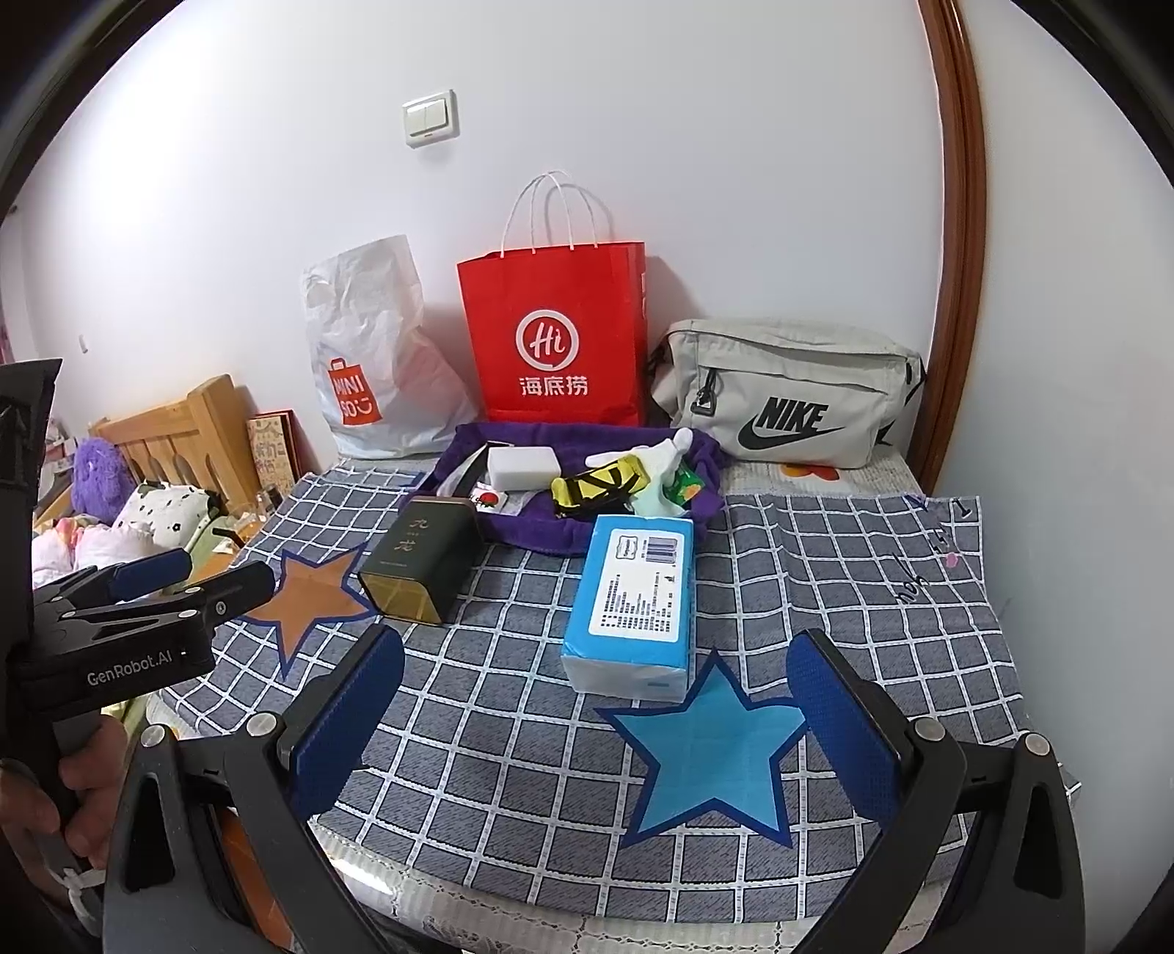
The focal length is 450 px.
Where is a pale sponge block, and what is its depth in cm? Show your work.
Location: (515, 468)
Edge pixels: (488, 469), (560, 469)
Span in pixels = 560 - 488 = 72 px
Physical span ≈ 8.5 cm
Depth = focal length * physical span / span in pixels = 450 * 8.5 / 72 = 53.1 cm
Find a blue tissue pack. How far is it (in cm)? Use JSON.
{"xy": [625, 643], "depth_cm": 30.6}
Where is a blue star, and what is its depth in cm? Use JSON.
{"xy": [715, 750], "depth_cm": 28.0}
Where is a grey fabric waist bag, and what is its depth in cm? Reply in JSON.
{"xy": [792, 392], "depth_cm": 52.3}
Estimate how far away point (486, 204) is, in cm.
56.5
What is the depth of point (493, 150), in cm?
51.1
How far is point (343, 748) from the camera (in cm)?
7.4
